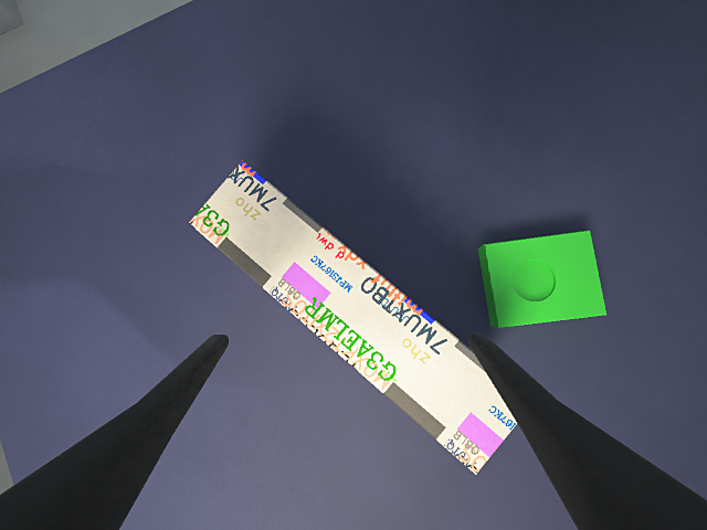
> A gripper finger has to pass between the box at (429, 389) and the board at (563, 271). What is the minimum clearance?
1.0 in.
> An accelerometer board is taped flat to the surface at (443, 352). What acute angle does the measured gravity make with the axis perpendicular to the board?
0°.
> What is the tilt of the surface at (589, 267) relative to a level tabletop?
0°.
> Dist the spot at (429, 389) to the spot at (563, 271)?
5.2 in.
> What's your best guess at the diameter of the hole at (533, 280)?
1.1 in.
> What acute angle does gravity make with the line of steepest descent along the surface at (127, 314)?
90°.
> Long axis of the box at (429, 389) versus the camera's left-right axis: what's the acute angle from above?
40°.
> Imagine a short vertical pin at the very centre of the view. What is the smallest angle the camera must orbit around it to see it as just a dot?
8°.
